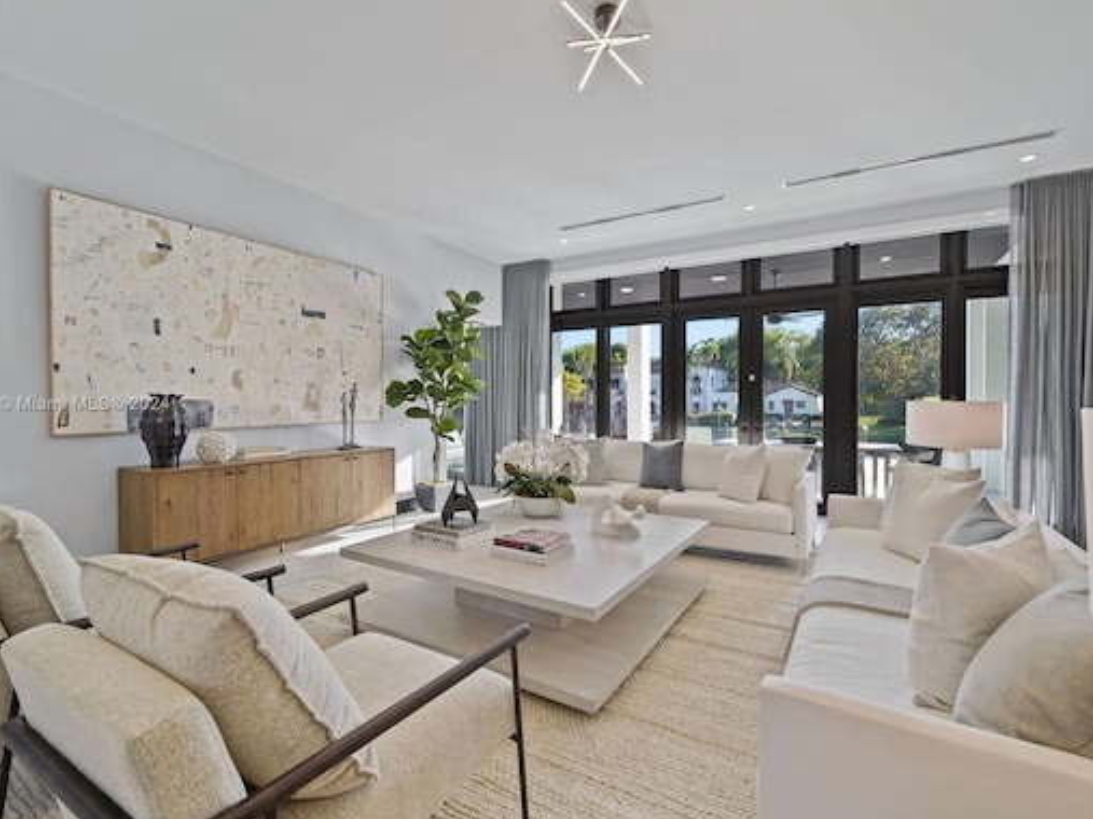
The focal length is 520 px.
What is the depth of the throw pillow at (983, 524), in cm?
183.2
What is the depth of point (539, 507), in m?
2.988
